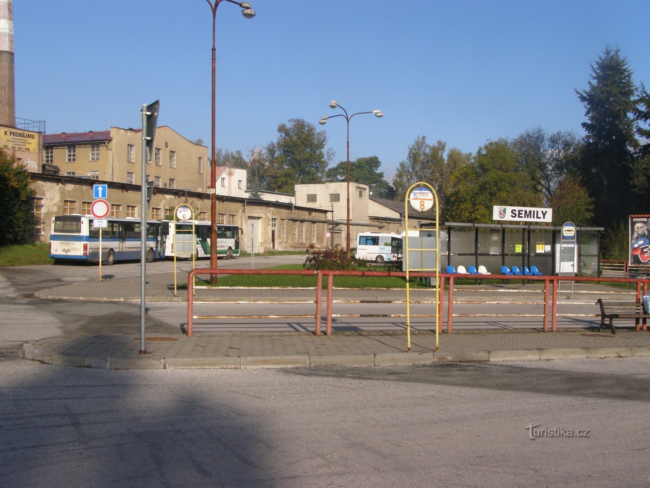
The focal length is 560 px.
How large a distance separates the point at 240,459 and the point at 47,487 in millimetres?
1457

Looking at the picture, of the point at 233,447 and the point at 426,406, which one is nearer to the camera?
the point at 233,447

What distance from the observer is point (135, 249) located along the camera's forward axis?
122 ft

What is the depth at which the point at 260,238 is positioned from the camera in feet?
187

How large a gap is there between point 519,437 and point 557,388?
7.78 ft

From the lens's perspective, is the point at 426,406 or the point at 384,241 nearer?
the point at 426,406

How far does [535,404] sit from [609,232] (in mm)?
52123

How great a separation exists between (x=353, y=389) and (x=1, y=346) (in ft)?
20.6

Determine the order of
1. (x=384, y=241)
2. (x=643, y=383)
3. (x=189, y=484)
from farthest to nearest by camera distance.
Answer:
1. (x=384, y=241)
2. (x=643, y=383)
3. (x=189, y=484)

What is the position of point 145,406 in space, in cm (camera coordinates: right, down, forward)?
(-198, 179, 614)

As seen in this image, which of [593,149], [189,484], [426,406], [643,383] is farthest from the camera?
[593,149]

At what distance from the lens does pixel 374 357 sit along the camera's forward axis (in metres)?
8.79

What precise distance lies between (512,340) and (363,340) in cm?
287

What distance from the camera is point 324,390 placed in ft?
23.2

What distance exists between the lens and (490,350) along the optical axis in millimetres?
9500

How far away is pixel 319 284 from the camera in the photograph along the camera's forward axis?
1016 cm

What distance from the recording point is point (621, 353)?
10.1 metres

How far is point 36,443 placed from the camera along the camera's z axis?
4.94 metres

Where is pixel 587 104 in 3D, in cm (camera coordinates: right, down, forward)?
(2827, -1495, 5994)

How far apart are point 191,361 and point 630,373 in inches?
263

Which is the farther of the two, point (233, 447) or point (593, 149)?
point (593, 149)

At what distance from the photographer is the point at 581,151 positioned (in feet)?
196

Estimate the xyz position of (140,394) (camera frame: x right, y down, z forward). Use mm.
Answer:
(-2199, 1792, 6629)
